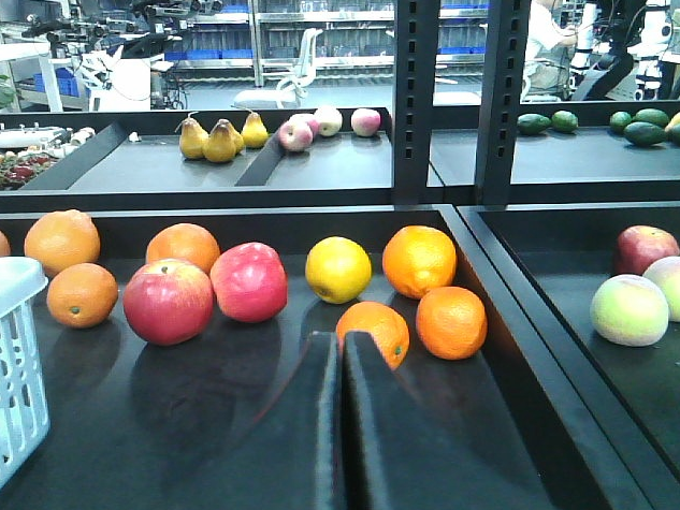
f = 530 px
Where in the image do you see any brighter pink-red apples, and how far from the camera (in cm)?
<168, 301>, 57 cm
